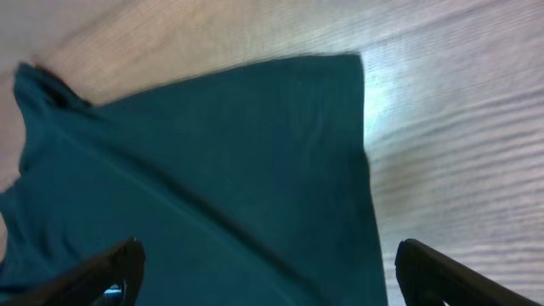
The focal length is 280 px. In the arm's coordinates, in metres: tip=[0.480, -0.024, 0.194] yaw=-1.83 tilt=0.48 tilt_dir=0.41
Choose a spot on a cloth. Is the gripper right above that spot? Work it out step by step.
Cloth: at (212, 167)
Spot straight below the gripper: (330, 175)
Offset right in the image ≈ -0.138 m
Offset up in the image ≈ 0.003 m
Image right, in the arm's axes = (cos(yaw), sin(yaw)) = (cos(-1.83), sin(-1.83)) = (-0.256, -0.967)
Image up, in the arm's axes = (-sin(yaw), cos(yaw)) = (0.967, -0.256)
Move = offset right * image right + offset up * image up = -0.138 * (-0.256, -0.967) + 0.003 * (0.967, -0.256) = (0.038, 0.133) m
Goal = tip + move = (0.480, -0.024) + (0.038, 0.133) = (0.518, 0.109) m
Distance to move = sqrt(0.038^2 + 0.133^2) = 0.138 m
Lined up (within 0.02 m)? 0.138 >= 0.02, so no
